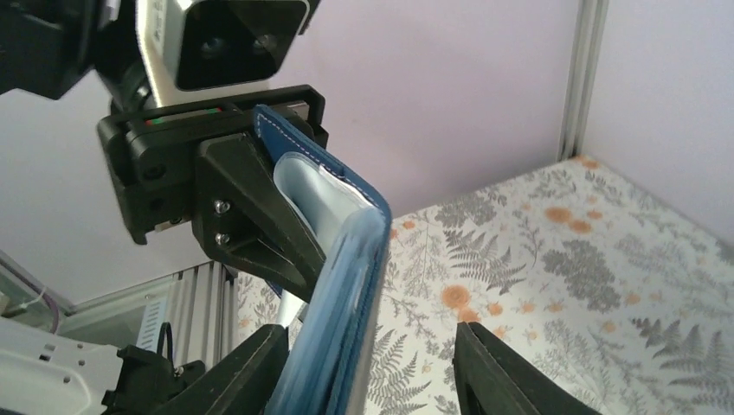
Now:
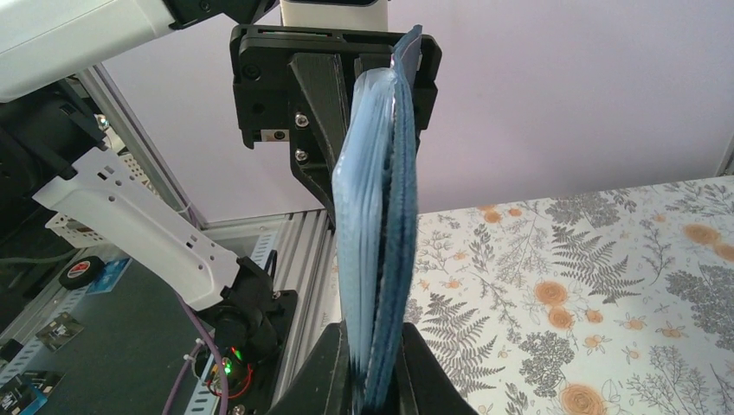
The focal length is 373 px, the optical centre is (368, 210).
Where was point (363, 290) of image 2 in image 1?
moved
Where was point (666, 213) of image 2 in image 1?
[530, 201]
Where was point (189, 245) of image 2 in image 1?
[45, 358]
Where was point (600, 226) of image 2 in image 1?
[482, 224]
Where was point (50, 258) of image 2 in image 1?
out of view
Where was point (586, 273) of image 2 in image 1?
[480, 270]
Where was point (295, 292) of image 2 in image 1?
[201, 363]
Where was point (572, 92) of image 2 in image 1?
[435, 108]
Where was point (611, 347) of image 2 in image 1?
[514, 334]
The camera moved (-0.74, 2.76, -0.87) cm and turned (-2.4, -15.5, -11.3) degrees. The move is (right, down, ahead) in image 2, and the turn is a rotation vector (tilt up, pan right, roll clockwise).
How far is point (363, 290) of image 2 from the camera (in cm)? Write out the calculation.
Same point in image 1: it moved, so can't triangulate
Depth by eye ≈ 6.9 cm
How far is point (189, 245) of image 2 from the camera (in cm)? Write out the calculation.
Same point in image 1: (45, 358)
Lens distortion: small
With the camera's turn undone = (45, 358) rotated by (2.4, 15.5, 11.3) degrees = (177, 272)
Disparity in y = 272 - 245 = 27 px
Pixels from centre = 272 - 210 = 62 px
Depth = (focal length * move down - pixels from centre * move ahead) / disparity = (373 * 2.76 - 62 * (-0.87)) / 27 = (1029.48 - (-53.94)) / 27 = 1083.42 / 27 = 40.1 cm
